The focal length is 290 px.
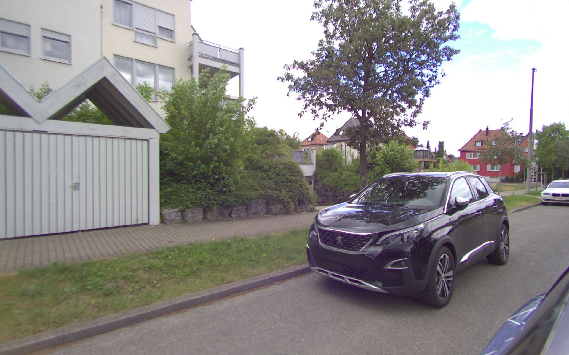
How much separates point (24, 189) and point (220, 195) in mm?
4423

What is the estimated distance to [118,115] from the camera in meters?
8.73

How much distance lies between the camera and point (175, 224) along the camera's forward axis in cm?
762

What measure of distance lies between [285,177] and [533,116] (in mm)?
26371

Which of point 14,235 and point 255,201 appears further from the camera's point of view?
point 255,201

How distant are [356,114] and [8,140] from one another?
8.03 meters

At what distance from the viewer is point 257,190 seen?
32.9ft

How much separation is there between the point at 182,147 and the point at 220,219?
92.1 inches

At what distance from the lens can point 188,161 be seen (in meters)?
9.32

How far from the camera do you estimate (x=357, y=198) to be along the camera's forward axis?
5.05 meters

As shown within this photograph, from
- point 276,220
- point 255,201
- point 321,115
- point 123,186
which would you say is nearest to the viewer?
point 123,186

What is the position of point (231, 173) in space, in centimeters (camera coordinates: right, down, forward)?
(-151, -2, 914)

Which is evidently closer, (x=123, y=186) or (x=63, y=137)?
(x=63, y=137)

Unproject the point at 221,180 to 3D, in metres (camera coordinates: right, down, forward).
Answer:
(-1.80, 0.18, 8.95)

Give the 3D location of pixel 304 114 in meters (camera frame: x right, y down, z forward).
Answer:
(0.64, -1.55, 7.93)

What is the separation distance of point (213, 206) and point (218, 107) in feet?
9.64

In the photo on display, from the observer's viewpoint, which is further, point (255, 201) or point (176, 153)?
point (255, 201)

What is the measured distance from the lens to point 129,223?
7.16 m

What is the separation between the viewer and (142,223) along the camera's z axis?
740 centimetres

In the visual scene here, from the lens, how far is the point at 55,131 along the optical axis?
20.3ft

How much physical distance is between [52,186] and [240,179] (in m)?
5.07

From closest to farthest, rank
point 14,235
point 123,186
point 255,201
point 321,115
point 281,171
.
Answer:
point 14,235
point 123,186
point 321,115
point 255,201
point 281,171

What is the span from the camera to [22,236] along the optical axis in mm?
5951
